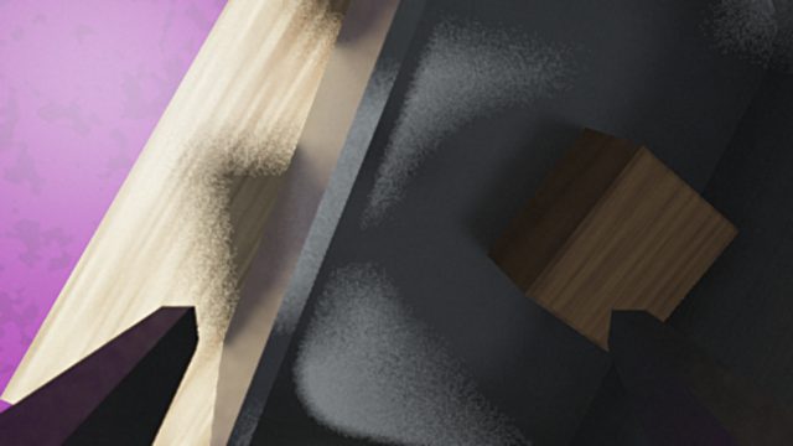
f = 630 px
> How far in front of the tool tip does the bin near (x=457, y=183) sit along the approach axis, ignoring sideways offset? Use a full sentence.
Ignoring sideways offset, the bin near (x=457, y=183) is ahead of the fingertips along the tool axis by 0.056 m.
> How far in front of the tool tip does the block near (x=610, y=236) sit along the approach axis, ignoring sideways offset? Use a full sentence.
Ignoring sideways offset, the block near (x=610, y=236) is ahead of the fingertips along the tool axis by 0.036 m.
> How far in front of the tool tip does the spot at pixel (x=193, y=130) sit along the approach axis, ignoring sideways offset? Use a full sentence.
Ignoring sideways offset, the spot at pixel (x=193, y=130) is ahead of the fingertips along the tool axis by 0.047 m.
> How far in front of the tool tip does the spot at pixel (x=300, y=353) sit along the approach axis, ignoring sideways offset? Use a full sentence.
Ignoring sideways offset, the spot at pixel (x=300, y=353) is ahead of the fingertips along the tool axis by 0.046 m.
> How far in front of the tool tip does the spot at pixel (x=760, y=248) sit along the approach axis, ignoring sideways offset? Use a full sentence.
Ignoring sideways offset, the spot at pixel (x=760, y=248) is ahead of the fingertips along the tool axis by 0.044 m.
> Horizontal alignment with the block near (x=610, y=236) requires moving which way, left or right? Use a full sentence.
To line up with the block near (x=610, y=236), the gripper must shift right.
